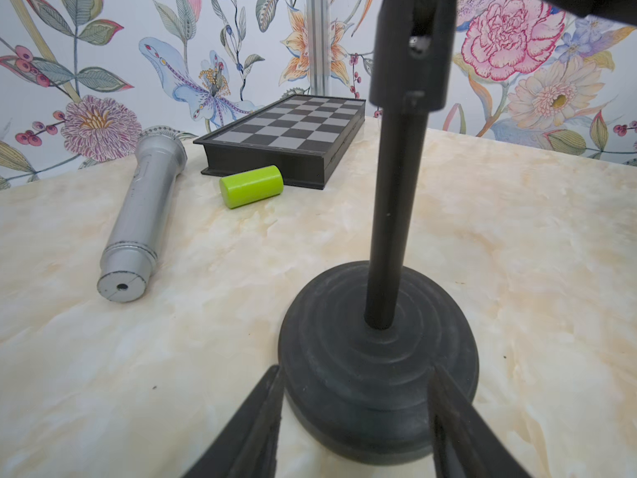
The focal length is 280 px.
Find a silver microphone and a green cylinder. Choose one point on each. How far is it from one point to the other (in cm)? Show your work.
Silver microphone: at (133, 244), depth: about 19.1 cm
Green cylinder: at (246, 187), depth: about 27.5 cm
Gap across the image: about 6.5 cm
Depth gap = 27.5 - 19.1 = 8.4 cm
Straight-line distance = sqrt(gap across the image^2 + depth gap^2) = sqrt(6.5^2 + 8.4^2) = 10.6 cm
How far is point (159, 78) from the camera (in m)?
0.431
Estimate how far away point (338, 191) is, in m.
0.325
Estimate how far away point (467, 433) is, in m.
0.066
